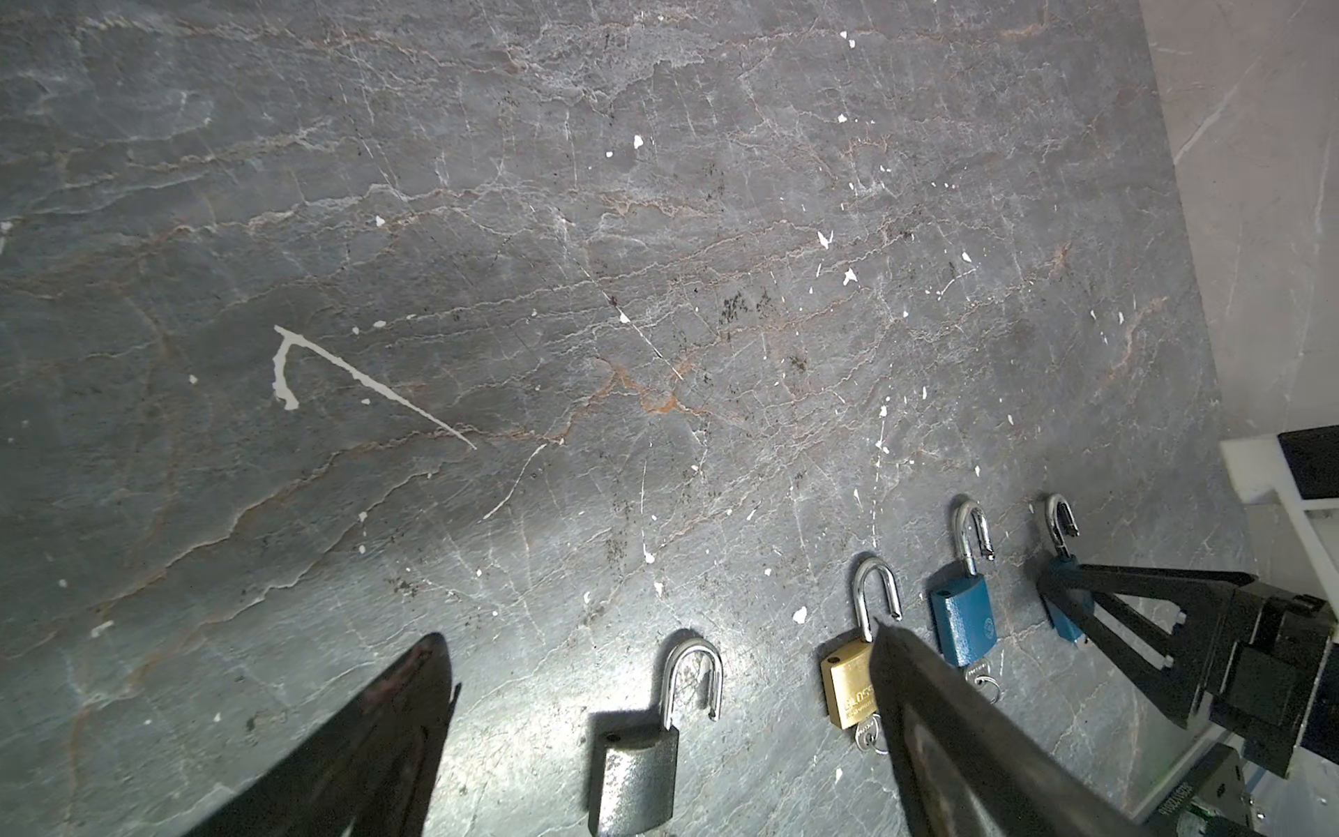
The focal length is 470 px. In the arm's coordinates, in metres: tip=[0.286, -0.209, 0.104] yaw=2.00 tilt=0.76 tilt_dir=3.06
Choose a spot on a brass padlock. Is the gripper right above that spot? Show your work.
Brass padlock: pixel (848, 690)
Spot straight below the gripper: (560, 585)
Gap right in the picture ≈ 0.133 m
Gap up in the picture ≈ -0.053 m
Picture right, in the arm's axes = (cos(yaw), sin(yaw)) = (cos(2.00), sin(2.00)) = (-0.416, 0.909)
Picture up, in the arm's axes = (-sin(yaw), cos(yaw)) = (-0.909, -0.416)
Move = gap right × picture right + gap up × picture up = 0.133 × (-0.416, 0.909) + (-0.053) × (-0.909, -0.416) = (-0.007, 0.143) m
Target = tip + move = (0.286, -0.209) + (-0.007, 0.143) = (0.279, -0.066) m
Distance to move = √((-0.007)² + 0.143²) = 0.143 m
Lined up (within 0.02 m)? 0.143 ≥ 0.02, so no
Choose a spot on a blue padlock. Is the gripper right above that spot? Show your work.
Blue padlock: pixel (959, 602)
Spot straight below the gripper: (560, 585)
Gap right in the picture ≈ 0.212 m
Gap up in the picture ≈ -0.023 m
Picture right, in the arm's axes = (cos(yaw), sin(yaw)) = (cos(2.00), sin(2.00)) = (-0.416, 0.909)
Picture up, in the arm's axes = (-sin(yaw), cos(yaw)) = (-0.909, -0.416)
Move = gap right × picture right + gap up × picture up = 0.212 × (-0.416, 0.909) + (-0.023) × (-0.909, -0.416) = (-0.067, 0.202) m
Target = tip + move = (0.286, -0.209) + (-0.067, 0.202) = (0.219, -0.007) m
Distance to move = √((-0.067)² + 0.202²) = 0.213 m
Lined up (within 0.02 m)? 0.213 ≥ 0.02, so no
